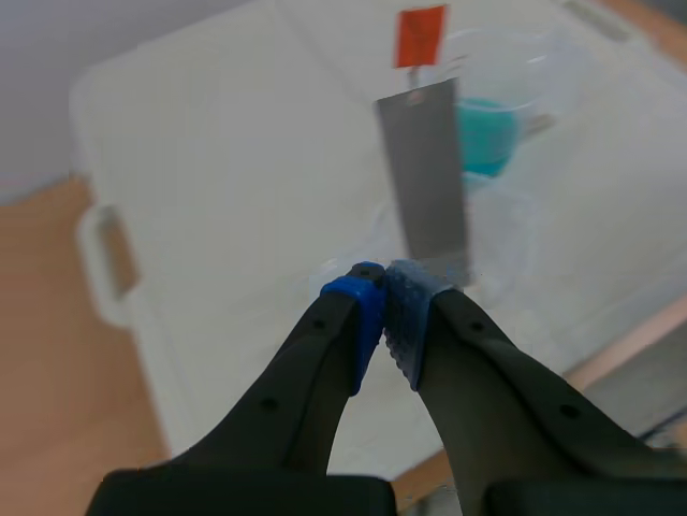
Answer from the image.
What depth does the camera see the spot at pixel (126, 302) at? 34.0 cm from the camera.
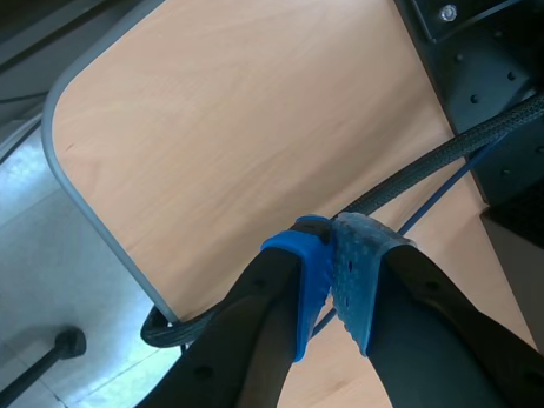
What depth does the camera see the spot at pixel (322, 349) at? 35.6 cm from the camera.
